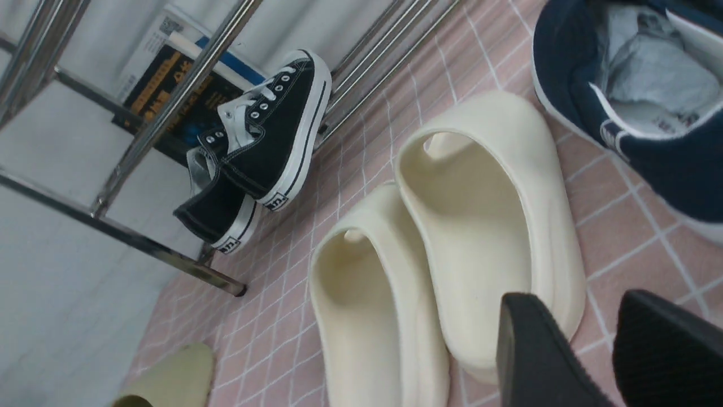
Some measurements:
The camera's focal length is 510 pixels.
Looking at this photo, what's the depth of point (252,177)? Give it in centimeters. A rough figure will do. Roughly 53 centimeters from the viewpoint.
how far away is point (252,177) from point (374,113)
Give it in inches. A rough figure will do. Just about 8 inches.
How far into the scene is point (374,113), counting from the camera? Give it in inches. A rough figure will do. About 26 inches.
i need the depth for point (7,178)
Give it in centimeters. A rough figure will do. Estimated at 61 centimeters.
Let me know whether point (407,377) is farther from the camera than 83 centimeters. No.
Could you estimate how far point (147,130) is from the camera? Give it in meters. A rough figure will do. Close to 0.67 meters.
